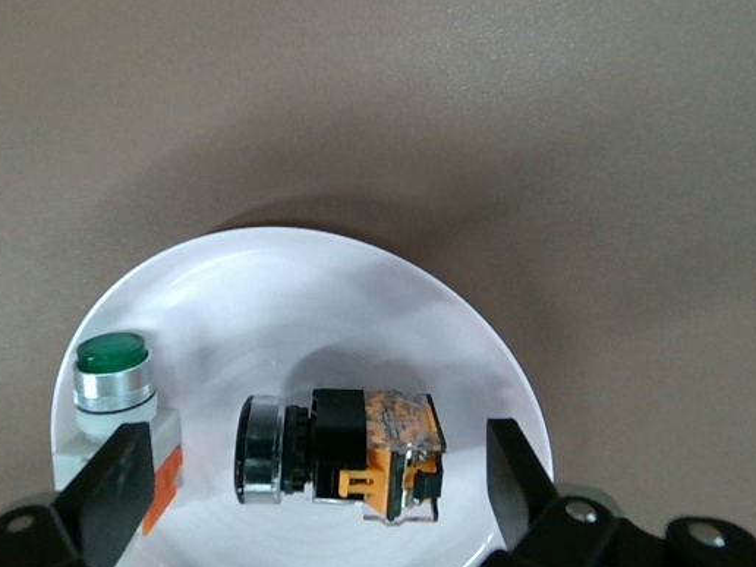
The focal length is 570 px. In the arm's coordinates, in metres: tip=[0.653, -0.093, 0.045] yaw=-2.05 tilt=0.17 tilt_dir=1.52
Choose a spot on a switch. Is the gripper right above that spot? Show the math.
Switch: pixel (340, 449)
Spot straight below the gripper: (346, 359)
Gap right in the picture ≈ 0.003 m
Gap up in the picture ≈ -0.015 m
Picture right, in the arm's axes = (cos(yaw), sin(yaw)) = (cos(-2.05), sin(-2.05)) = (-0.461, -0.887)
Picture up, in the arm's axes = (-sin(yaw), cos(yaw)) = (0.887, -0.461)
Move = gap right × picture right + gap up × picture up = 0.003 × (-0.461, -0.887) + (-0.015) × (0.887, -0.461) = (-0.015, 0.004) m
Goal = tip + move = (0.653, -0.093) + (-0.015, 0.004) = (0.638, -0.089) m
Length of the move = √((-0.015)² + 0.004²) = 0.016 m
Lined up (within 0.02 m)? 0.016 < 0.02, so yes
